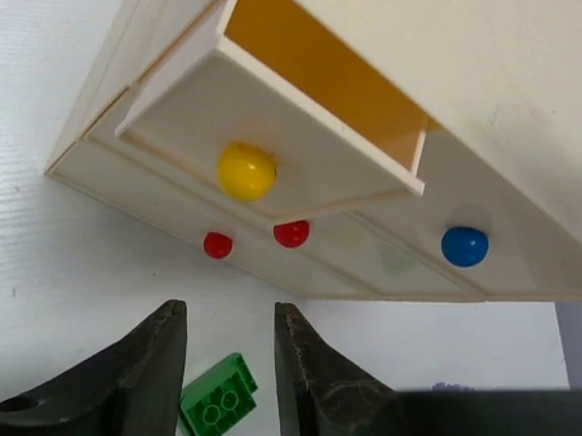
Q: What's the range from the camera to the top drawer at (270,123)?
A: Somewhere near 0.142 metres.
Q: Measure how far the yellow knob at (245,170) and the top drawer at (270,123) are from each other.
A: Close to 0.021 metres.
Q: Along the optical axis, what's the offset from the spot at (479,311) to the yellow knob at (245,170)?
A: Around -0.408 metres, I think.
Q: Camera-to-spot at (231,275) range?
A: Around 0.382 metres.
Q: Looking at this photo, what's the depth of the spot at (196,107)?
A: Close to 0.145 metres.
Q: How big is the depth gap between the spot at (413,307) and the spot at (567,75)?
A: 0.284 metres behind.
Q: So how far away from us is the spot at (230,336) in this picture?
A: Looks like 0.375 metres.
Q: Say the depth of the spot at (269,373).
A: 0.391 metres from the camera.
